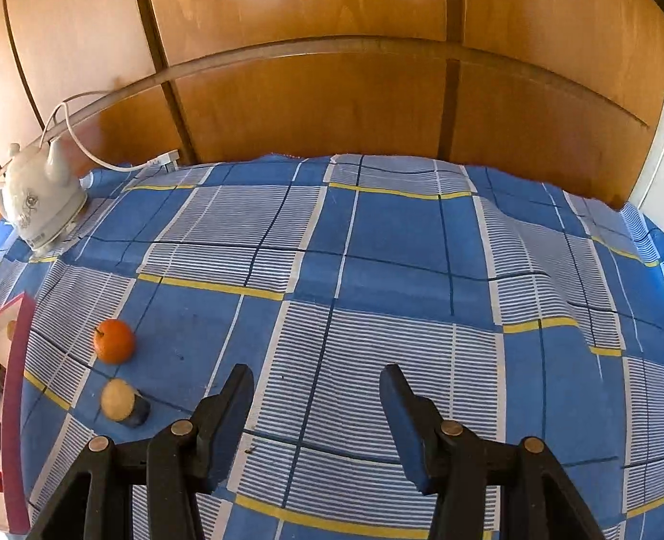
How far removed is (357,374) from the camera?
0.190 meters

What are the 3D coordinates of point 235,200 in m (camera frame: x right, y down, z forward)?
(-0.111, -0.082, 0.324)

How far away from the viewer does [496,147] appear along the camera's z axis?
336 mm

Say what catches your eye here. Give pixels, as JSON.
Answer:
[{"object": "tray", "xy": [13, 412]}]

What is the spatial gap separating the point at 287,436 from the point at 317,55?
387 millimetres

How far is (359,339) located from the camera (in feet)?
0.678

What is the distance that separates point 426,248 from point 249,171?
24.1 cm

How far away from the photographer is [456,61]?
265 millimetres

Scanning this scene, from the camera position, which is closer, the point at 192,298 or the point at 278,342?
the point at 278,342

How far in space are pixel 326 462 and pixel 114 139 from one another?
1.894ft

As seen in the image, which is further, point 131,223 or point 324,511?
point 131,223

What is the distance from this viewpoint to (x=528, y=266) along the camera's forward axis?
0.717 feet

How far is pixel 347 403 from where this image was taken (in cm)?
17.7

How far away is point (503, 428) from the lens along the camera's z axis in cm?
15.4

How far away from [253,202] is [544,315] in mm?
307

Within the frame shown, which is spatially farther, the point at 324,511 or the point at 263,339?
the point at 263,339

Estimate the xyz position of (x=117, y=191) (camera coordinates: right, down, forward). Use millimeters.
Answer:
(-361, -141, 395)

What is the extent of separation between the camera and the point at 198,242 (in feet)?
0.921
